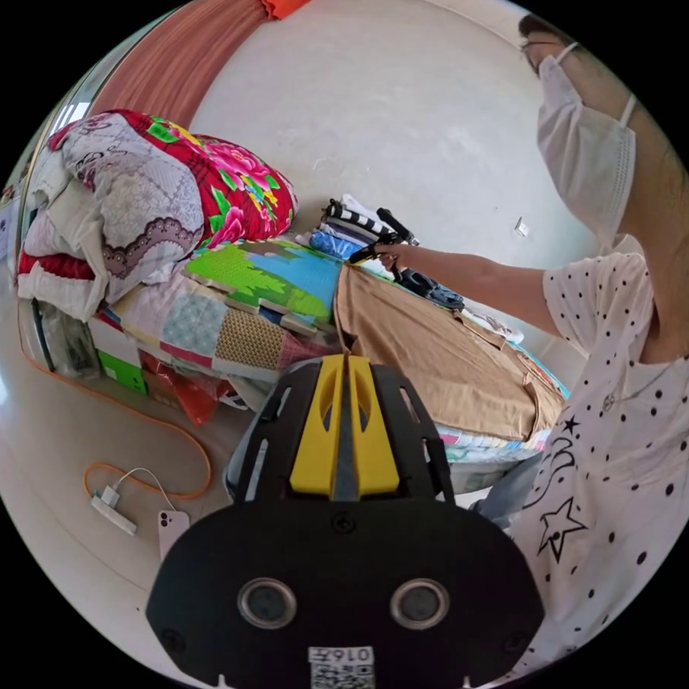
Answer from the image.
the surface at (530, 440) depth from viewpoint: 0.412 meters
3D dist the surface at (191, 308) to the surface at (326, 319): 0.208 meters
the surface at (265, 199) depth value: 0.658 meters
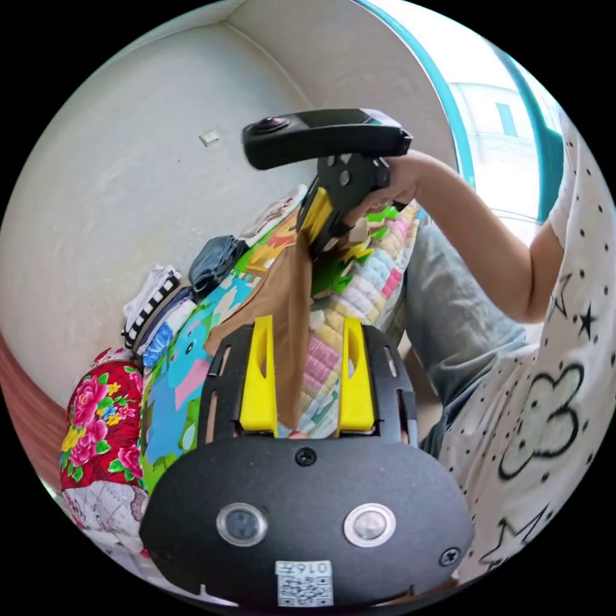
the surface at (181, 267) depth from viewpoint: 1.029 meters
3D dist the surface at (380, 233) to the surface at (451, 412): 0.425 meters
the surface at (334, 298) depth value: 0.364 meters
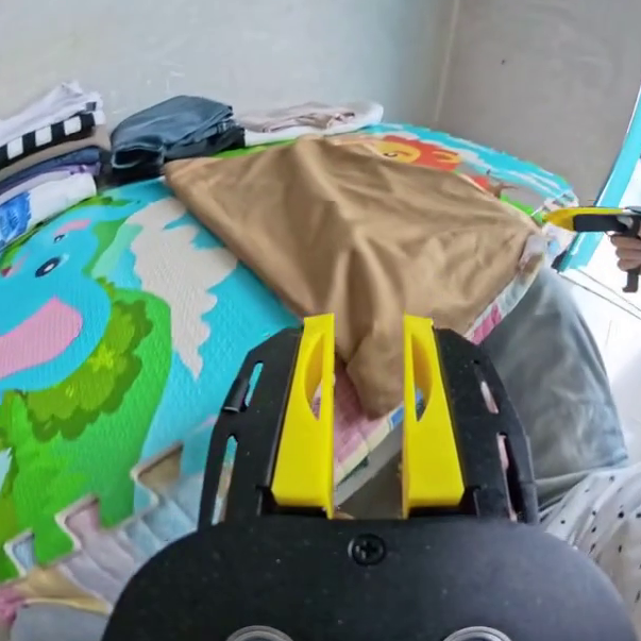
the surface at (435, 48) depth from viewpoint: 1.301 meters
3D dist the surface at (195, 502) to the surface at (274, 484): 0.208 meters
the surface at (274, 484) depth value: 0.066 meters
